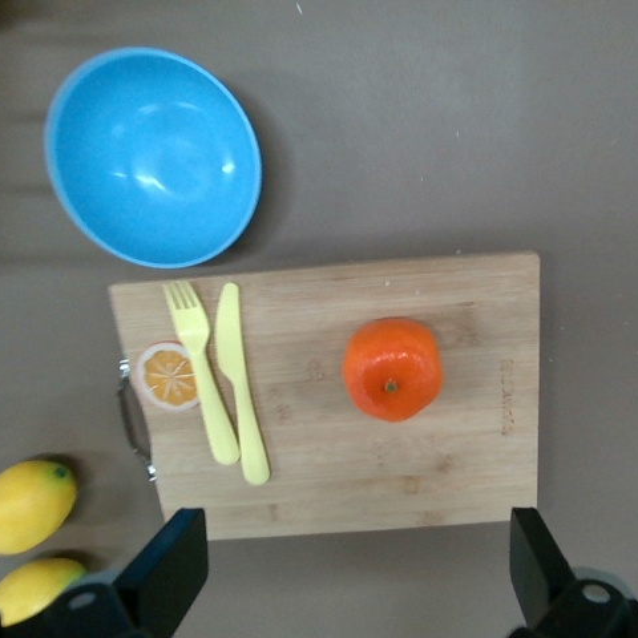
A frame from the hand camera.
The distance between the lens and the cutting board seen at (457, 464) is 0.440 metres.
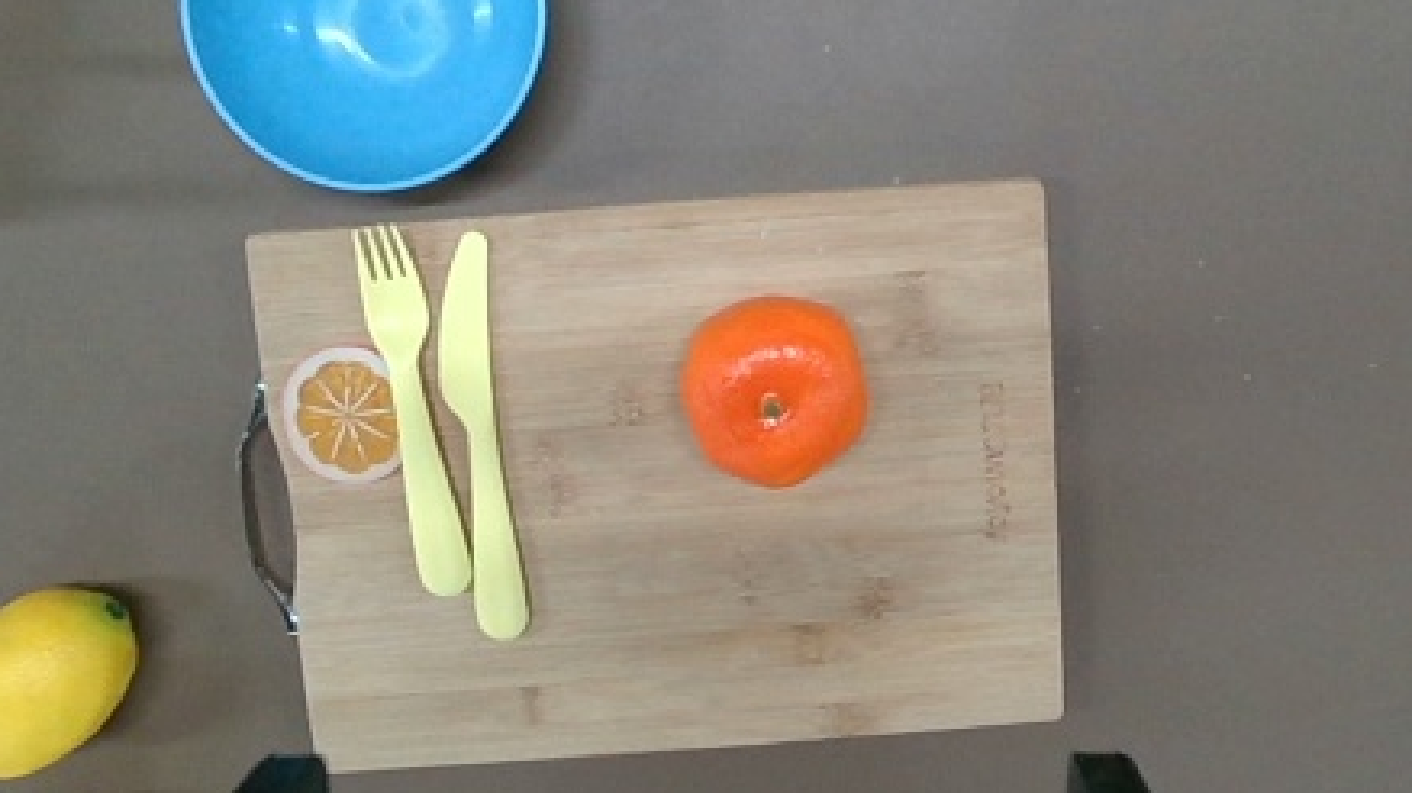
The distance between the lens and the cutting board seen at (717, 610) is 0.539 metres.
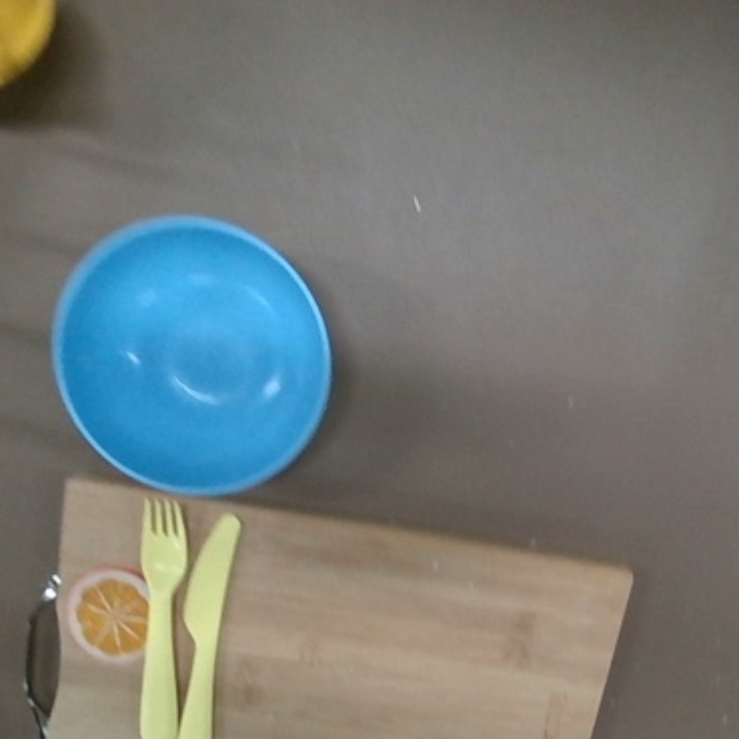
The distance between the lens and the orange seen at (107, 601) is 0.449 metres.
